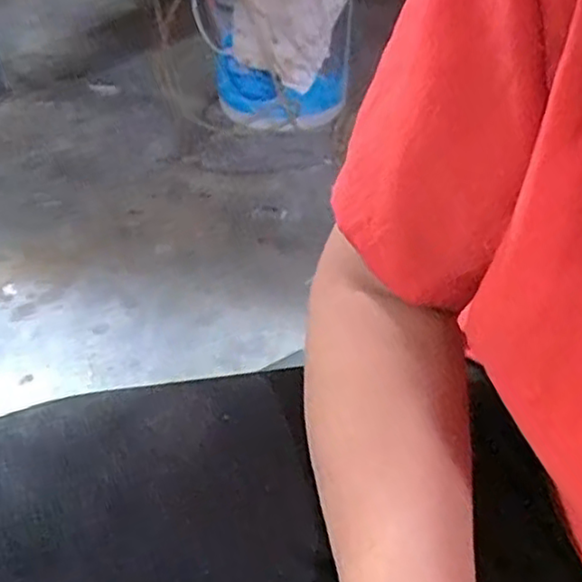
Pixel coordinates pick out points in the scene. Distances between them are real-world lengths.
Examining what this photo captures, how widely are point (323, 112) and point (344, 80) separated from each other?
0.075m

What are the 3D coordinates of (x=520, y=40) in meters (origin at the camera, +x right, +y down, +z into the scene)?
(0.074, -0.081, 0.222)

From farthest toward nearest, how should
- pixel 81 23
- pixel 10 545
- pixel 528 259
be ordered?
pixel 81 23
pixel 10 545
pixel 528 259

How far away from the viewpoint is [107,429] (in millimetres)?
309

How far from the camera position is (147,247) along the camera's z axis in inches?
44.89

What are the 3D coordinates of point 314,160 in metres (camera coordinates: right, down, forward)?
(0.045, -0.255, 1.369)

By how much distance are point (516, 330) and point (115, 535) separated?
7.27 inches

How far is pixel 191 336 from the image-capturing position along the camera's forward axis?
1012 mm

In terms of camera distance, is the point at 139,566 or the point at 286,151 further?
the point at 286,151

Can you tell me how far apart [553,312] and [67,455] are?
202mm

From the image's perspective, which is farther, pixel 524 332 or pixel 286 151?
pixel 286 151

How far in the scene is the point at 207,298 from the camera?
105.1 cm

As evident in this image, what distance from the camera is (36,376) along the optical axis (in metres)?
0.943

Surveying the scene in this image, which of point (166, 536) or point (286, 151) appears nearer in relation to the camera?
point (166, 536)

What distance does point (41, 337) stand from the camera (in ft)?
3.236

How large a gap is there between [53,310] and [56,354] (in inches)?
3.45

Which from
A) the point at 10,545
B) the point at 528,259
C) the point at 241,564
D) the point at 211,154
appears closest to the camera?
the point at 528,259

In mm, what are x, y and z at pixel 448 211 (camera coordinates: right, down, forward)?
(62, -32, 275)

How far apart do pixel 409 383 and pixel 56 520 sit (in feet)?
0.525

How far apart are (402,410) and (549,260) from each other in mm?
105

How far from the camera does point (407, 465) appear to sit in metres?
0.312

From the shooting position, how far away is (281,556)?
322 mm

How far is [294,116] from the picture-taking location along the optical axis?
128.1 cm
